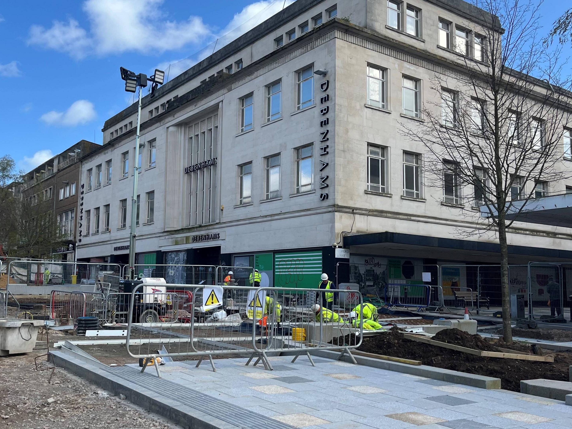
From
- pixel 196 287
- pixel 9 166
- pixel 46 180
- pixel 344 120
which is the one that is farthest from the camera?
pixel 46 180

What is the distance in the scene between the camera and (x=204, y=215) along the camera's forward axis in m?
35.3

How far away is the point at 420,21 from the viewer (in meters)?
30.2

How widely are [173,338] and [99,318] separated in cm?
771

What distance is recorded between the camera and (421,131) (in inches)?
1070

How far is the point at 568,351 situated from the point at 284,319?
230 inches

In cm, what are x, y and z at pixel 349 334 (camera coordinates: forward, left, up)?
(980, -111, -209)

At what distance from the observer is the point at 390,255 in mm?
28037

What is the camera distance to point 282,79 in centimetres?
2877

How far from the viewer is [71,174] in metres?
57.0

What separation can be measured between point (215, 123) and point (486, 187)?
82.8 feet

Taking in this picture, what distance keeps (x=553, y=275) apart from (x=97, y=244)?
3858cm

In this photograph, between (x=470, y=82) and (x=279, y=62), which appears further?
(x=279, y=62)

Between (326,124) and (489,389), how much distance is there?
19527 millimetres

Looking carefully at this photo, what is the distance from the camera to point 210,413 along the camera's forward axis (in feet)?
18.0

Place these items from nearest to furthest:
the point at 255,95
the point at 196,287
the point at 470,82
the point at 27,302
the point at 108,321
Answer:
the point at 196,287
the point at 470,82
the point at 108,321
the point at 27,302
the point at 255,95

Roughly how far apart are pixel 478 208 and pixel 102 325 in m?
20.4

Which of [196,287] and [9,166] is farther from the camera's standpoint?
[9,166]

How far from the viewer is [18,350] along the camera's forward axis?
10178mm

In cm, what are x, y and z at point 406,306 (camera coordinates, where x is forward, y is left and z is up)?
(2329, -494, -378)

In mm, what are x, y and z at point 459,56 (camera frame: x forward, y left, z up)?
(14417, -4375, 4009)

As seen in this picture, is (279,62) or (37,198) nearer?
(279,62)

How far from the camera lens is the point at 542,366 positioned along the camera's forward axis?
8636 mm
